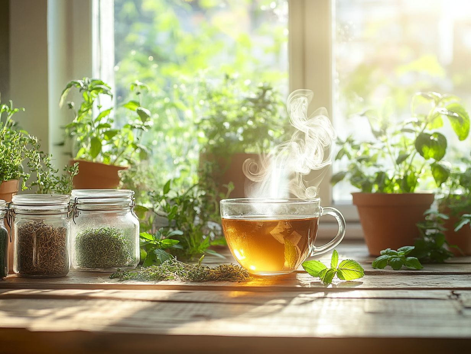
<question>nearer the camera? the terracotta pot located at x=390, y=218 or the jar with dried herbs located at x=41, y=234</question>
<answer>The jar with dried herbs</answer>
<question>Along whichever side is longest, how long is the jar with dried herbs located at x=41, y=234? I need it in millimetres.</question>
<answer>87 mm</answer>
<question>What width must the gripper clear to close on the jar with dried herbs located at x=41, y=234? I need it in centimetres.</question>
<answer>5.9 cm</answer>
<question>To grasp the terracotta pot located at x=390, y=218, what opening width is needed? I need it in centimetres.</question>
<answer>9.3 cm</answer>
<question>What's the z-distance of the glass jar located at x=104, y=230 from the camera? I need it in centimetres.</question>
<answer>79.9 cm</answer>
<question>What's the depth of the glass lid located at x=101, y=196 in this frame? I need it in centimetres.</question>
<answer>80.7 cm</answer>
